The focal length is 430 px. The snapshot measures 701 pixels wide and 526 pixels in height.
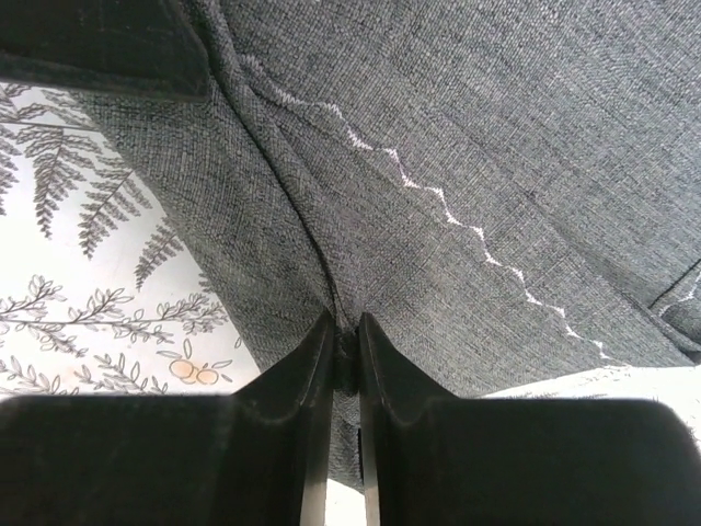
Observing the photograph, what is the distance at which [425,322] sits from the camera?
16.0 centimetres

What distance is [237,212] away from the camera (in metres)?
0.12

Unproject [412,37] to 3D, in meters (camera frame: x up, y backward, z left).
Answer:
(0.061, -0.113, -0.016)

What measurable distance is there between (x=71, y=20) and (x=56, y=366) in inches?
5.23

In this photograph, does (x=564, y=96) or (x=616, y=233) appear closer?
(x=564, y=96)

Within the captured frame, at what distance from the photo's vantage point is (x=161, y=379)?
16.9 centimetres

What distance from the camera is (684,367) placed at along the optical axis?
200 mm

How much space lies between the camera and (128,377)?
16.6 cm

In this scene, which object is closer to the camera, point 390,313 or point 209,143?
point 209,143

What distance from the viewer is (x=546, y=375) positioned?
0.18 meters

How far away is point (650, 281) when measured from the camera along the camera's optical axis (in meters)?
0.18

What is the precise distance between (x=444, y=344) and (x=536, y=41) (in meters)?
0.11

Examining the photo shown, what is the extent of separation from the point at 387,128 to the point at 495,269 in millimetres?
64

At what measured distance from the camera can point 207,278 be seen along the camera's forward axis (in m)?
0.14

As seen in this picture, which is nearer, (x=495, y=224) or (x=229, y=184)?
(x=229, y=184)

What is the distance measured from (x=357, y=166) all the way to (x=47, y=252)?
101mm

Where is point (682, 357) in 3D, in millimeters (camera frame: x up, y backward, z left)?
(-41, -195, -153)

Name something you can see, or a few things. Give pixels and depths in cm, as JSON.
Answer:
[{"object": "napkin", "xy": [493, 132], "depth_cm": 13.2}]
